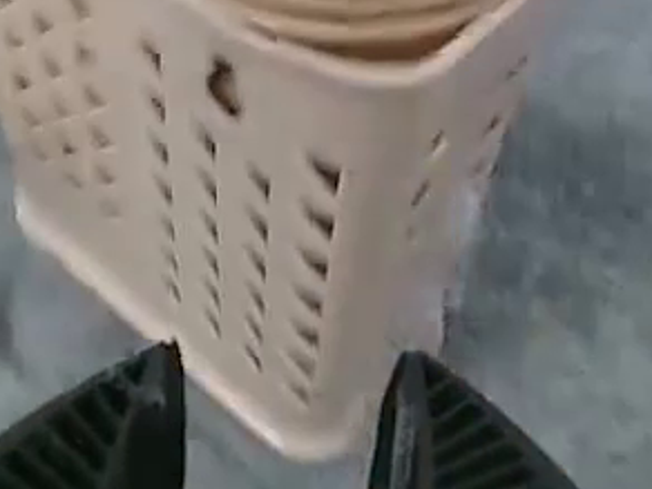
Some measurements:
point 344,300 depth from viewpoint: 22.4 cm
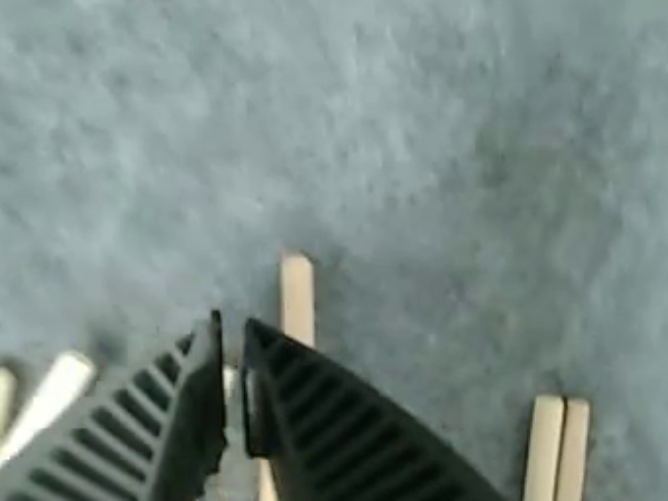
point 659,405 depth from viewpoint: 19.8 cm
